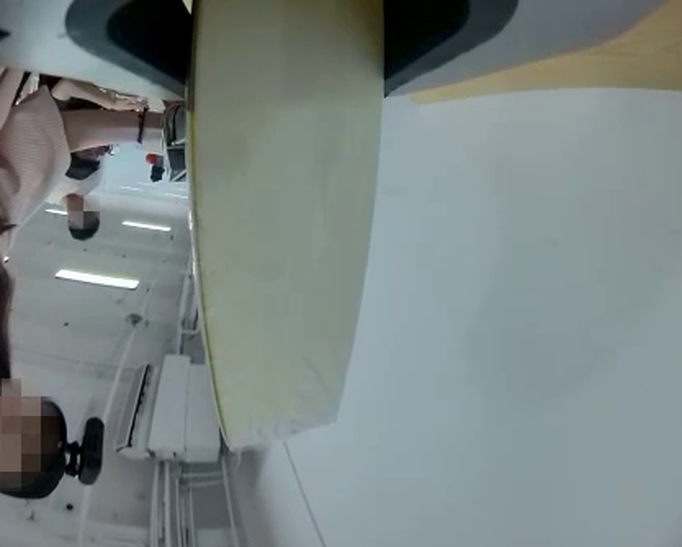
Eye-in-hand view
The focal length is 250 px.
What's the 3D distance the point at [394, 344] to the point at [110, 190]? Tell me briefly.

My estimate is 661 cm.

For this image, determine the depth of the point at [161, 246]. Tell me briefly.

Approximately 451 cm.

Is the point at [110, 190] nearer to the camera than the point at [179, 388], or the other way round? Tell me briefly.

The nearer one is the point at [179, 388].

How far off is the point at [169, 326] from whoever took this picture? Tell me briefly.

312 cm, roughly.

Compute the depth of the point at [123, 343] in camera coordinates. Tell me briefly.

Its depth is about 247 cm.

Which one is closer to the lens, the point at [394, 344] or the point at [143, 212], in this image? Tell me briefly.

I'd say the point at [394, 344].

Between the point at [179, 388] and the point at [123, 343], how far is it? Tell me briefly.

I'd say 170 cm.

